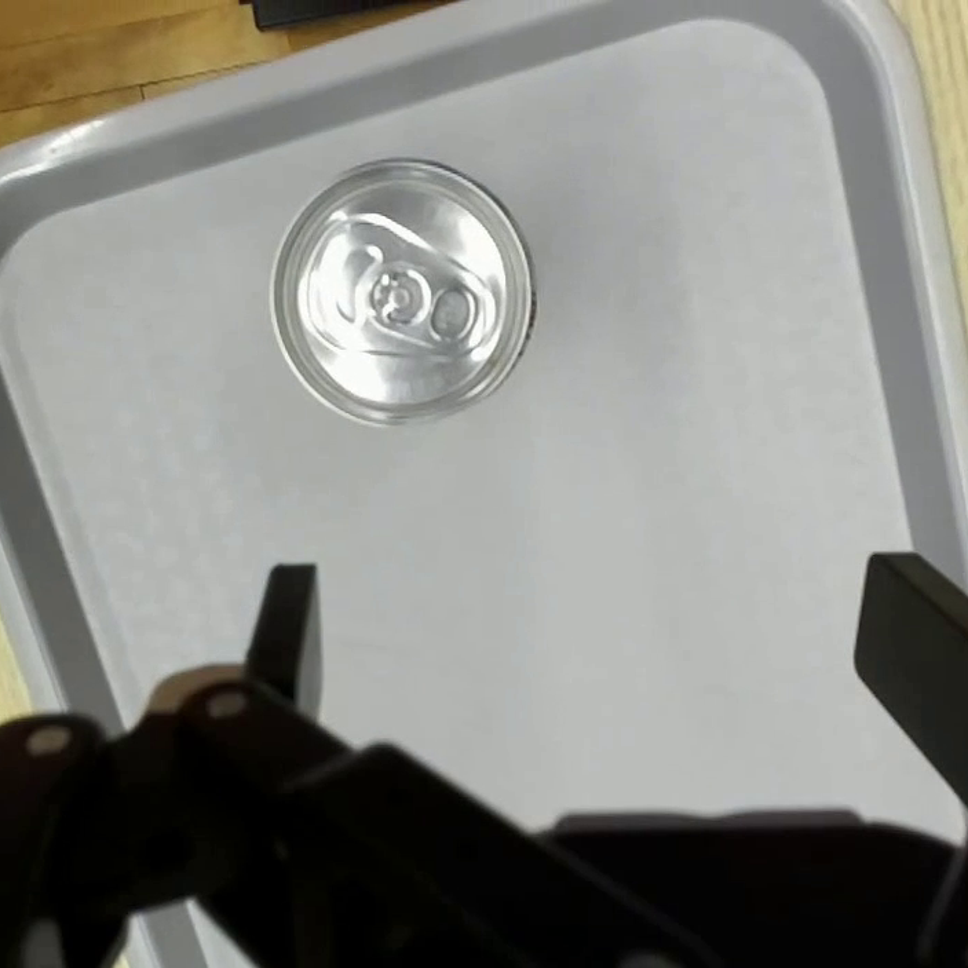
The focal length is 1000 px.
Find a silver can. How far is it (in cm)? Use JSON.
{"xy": [401, 291], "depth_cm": 20.6}
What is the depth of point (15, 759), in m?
0.103
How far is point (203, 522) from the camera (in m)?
0.330
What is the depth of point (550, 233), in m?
0.303
